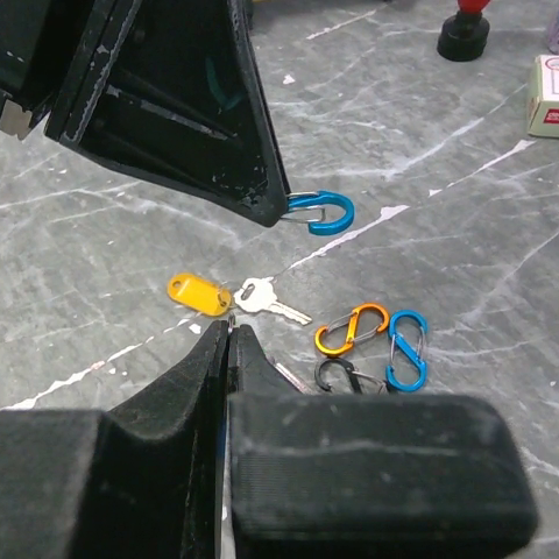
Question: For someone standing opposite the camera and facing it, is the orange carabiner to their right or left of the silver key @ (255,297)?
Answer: left

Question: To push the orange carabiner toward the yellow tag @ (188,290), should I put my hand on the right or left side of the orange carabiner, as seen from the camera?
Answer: right

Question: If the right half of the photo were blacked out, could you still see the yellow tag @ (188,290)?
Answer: yes

